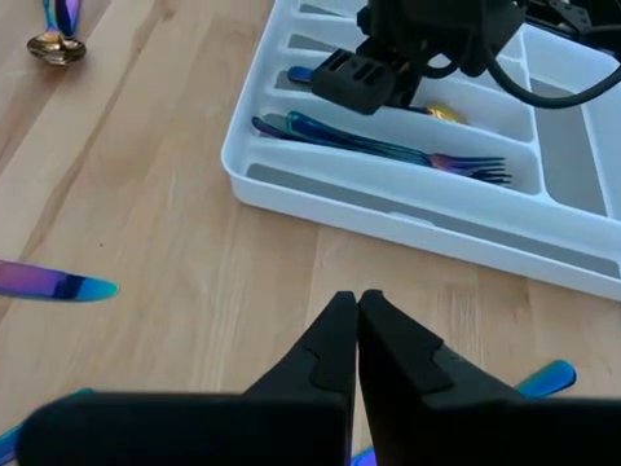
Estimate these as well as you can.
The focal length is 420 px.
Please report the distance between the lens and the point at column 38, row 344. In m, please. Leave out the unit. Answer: 0.255
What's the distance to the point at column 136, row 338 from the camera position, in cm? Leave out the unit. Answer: 27.0
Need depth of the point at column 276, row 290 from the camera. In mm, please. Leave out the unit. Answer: 307
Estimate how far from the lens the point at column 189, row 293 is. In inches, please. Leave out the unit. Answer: 11.5
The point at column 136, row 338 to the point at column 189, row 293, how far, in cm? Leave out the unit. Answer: 4.4
